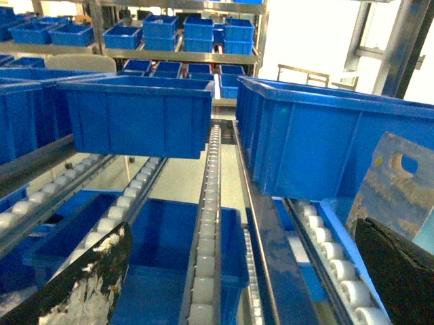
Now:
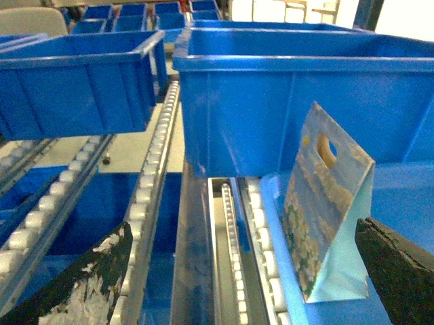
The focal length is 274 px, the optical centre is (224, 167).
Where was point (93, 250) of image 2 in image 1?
on the gripper
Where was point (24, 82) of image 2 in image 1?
[109, 103]
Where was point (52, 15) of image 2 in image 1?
[107, 62]
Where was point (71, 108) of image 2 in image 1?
[141, 130]
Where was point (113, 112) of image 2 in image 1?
[175, 138]
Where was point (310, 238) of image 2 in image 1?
hidden
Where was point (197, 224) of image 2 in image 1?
[272, 228]
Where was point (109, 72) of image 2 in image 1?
[182, 103]
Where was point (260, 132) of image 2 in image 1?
[325, 159]
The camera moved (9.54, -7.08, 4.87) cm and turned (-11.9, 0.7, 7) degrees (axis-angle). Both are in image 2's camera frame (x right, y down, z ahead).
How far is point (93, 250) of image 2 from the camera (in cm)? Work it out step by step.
Same point in image 1: it moves with the camera, so can't triangulate
Estimated depth ≈ 8.1 cm
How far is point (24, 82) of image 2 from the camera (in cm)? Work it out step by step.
Same point in image 1: (109, 103)
Lens distortion: small
With the camera's turn undone = (109, 103) rotated by (11.9, -0.7, -7) degrees = (86, 55)
Parallax in x = 86 - 24 = 62 px
Pixels from centre = 86 - 224 = -138 px
Depth = (focal length * move right - pixels from centre * move ahead) / parallax = (274 * 9.54 - (-138) * 4.87) / 62 = (2613.96 - (-672.06)) / 62 = 3286.02 / 62 = 53.0 cm
